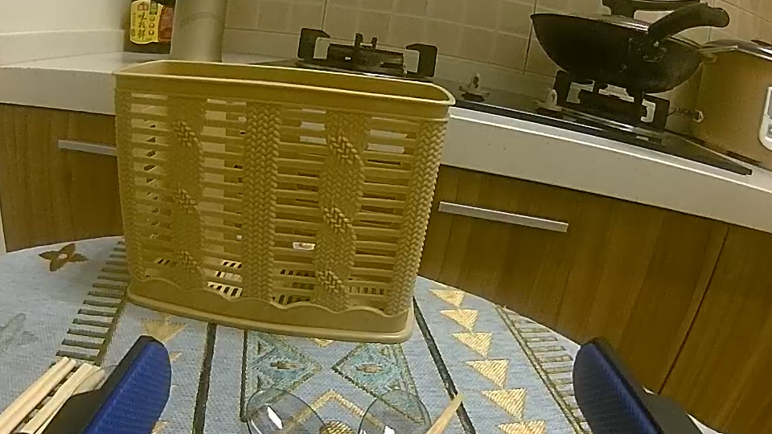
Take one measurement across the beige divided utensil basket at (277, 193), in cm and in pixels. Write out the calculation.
True span ~ 16.2 cm
Edge pixels: (256, 328), (286, 67)
Apparent span = sqrt((286 - 256)**2 + (328 - 67)**2) = 263 px
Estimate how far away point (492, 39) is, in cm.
100.0
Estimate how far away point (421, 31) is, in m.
1.011
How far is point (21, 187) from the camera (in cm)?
57.7
